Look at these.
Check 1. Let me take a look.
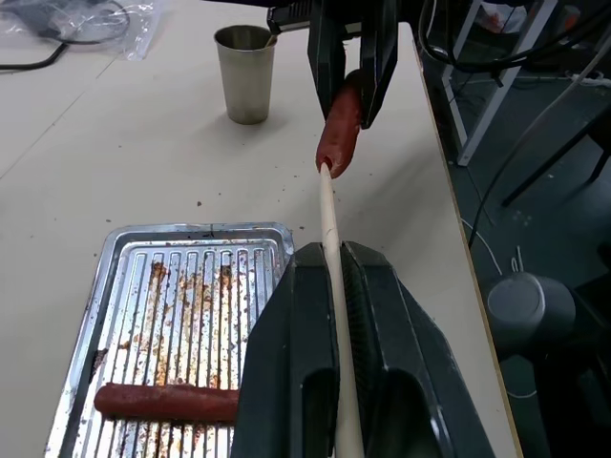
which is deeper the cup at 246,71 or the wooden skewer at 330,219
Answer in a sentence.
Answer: The cup is further.
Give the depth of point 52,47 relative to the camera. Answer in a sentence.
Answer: Its depth is about 49.4 cm.
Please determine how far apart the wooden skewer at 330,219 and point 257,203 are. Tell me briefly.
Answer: ~22.9 cm
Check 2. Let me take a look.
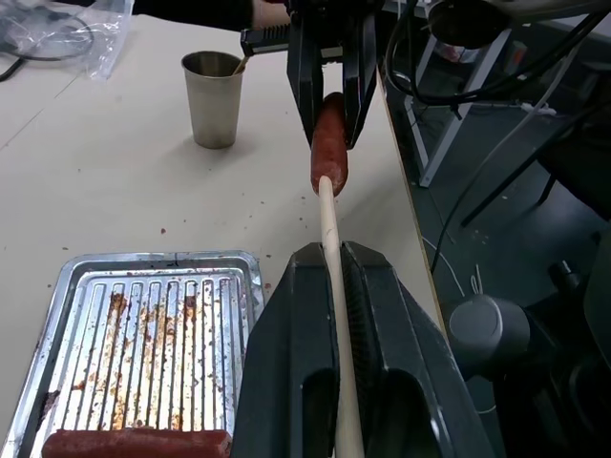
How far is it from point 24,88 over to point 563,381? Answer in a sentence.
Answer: That's roughly 66.9 cm.
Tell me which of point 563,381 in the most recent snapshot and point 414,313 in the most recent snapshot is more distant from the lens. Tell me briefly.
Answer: Probably point 563,381 in the most recent snapshot.
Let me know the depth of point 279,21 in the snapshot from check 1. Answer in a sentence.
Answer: The depth is 29.6 cm.
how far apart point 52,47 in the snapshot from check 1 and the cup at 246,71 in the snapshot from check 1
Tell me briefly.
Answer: approx 31.2 cm
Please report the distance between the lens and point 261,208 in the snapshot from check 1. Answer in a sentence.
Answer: Its depth is about 32.8 cm.
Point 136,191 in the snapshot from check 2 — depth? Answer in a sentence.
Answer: The camera is 35.0 cm from point 136,191 in the snapshot from check 2.
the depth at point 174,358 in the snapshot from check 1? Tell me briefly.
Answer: 23.5 cm or so.
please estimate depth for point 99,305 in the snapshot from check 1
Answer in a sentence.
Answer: It's 25.5 cm away.
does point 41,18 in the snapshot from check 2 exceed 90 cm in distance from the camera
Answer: No
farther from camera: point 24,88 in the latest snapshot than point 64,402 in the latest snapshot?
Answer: Yes
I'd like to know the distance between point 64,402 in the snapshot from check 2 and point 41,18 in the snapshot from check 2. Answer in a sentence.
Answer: It comes to 56.8 cm.
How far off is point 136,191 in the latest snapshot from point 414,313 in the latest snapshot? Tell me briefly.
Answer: approx 33.6 cm
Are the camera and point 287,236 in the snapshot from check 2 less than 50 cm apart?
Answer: Yes
